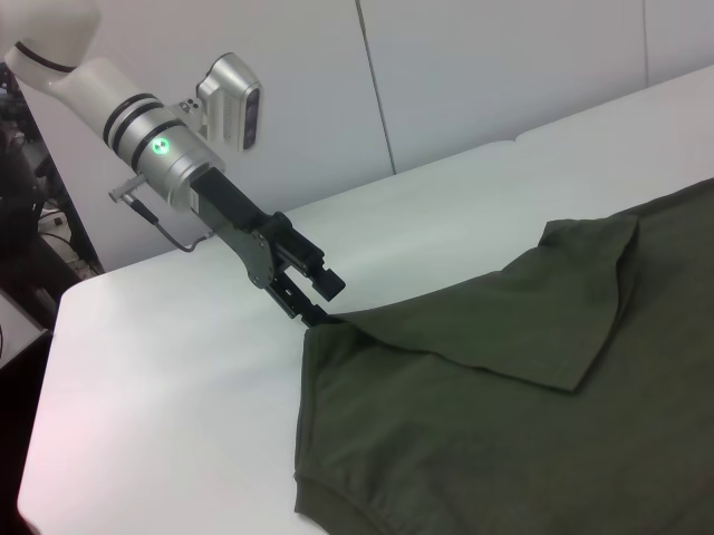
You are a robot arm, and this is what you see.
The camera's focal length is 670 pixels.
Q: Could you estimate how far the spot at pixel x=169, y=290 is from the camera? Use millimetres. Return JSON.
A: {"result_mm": 746}
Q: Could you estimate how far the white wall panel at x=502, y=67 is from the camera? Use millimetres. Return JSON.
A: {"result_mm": 906}
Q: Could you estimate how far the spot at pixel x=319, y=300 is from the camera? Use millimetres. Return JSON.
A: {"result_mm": 642}
